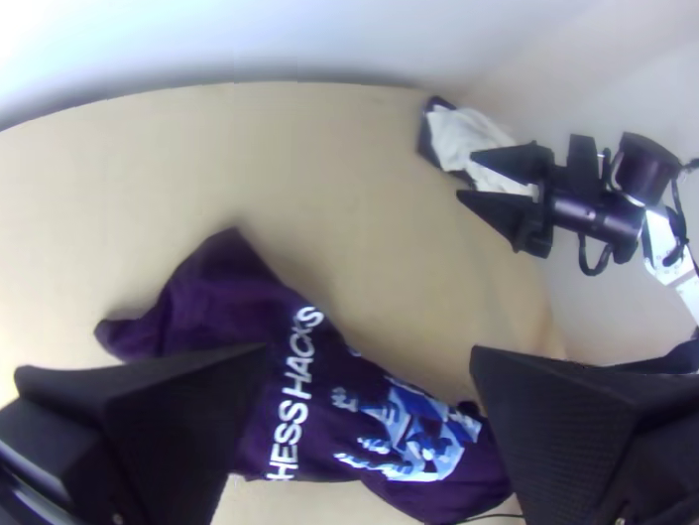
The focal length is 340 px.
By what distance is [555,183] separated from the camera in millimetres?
292

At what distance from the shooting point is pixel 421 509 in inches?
14.33

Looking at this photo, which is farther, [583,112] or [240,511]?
[583,112]

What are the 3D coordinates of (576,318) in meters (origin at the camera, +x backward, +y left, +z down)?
(-0.845, -0.672, 0.164)

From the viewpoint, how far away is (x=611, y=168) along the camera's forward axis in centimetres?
25.3

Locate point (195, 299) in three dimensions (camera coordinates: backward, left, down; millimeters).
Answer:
(-308, 150, 35)

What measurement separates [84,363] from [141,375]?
31.2 centimetres

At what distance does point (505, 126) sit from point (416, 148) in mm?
594

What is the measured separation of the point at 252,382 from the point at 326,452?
26.5 centimetres

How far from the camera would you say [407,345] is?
1.551 ft

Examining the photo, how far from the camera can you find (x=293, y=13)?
1.466 feet

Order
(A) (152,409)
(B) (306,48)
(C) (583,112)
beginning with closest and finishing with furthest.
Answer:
(A) (152,409), (B) (306,48), (C) (583,112)

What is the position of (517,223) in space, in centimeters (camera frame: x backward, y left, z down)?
(-29.8, -16.0, -3.8)

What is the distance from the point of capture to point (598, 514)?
0.131 feet

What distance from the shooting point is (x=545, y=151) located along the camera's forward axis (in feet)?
1.080

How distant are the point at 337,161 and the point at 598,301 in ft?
2.665

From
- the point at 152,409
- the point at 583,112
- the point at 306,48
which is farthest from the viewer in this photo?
the point at 583,112

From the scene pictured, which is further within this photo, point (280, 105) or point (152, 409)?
point (280, 105)

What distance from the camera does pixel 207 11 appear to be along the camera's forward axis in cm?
36.8

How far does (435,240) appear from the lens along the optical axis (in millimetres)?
565

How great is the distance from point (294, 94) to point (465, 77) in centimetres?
66.7

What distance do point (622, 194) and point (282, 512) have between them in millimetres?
501
